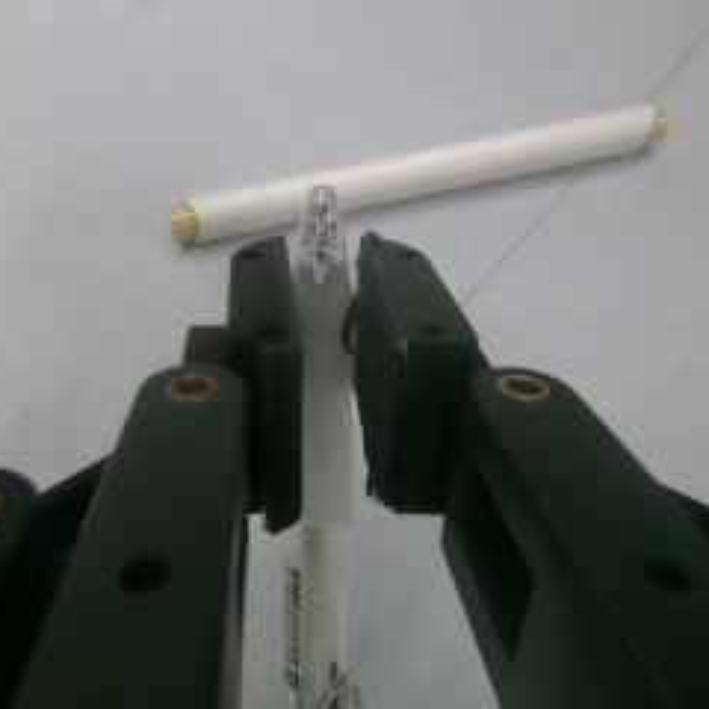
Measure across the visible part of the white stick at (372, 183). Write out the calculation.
Physical span ≈ 14.5 cm
Opposite edges: (173, 225), (665, 124)
Span in pixels = sqrt((665 - 173)^2 + (225 - 124)^2) = 502 px
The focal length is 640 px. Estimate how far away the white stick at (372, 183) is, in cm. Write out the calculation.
Distance = focal length * physical span / span in pixels = 640 * 14.5 / 502 = 18.5 cm
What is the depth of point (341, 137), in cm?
20.0
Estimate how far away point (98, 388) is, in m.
0.176
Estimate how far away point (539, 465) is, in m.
0.067
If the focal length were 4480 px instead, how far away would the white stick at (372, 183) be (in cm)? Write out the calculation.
Distance = focal length * physical span / span in pixels = 4480 * 14.5 / 502 = 129.4 cm
